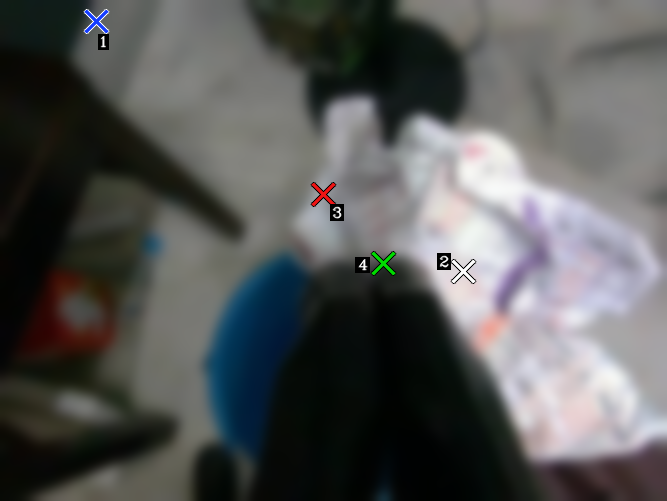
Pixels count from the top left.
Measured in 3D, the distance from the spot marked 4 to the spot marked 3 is 3.5 centimeters.
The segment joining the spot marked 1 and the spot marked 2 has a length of 107.2 centimeters.
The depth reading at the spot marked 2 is 13.1 centimeters.
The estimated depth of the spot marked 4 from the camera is 9.3 centimeters.
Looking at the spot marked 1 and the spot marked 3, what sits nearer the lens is the spot marked 3.
